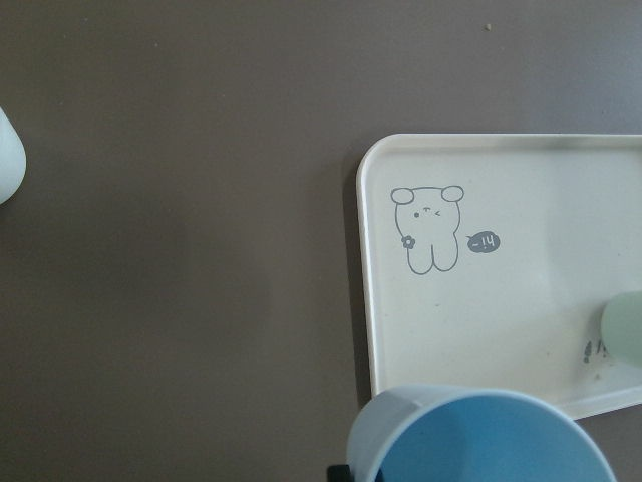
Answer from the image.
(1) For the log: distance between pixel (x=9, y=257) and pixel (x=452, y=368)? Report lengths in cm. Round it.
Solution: Roughly 30 cm
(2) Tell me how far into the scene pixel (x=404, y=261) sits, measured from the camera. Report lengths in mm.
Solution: Roughly 333 mm
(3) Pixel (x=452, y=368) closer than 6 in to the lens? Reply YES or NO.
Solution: NO
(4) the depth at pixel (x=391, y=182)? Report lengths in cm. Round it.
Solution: Roughly 33 cm
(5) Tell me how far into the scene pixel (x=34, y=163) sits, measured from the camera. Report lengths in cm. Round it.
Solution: Roughly 27 cm
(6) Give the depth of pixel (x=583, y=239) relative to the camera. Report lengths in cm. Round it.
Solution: Roughly 38 cm
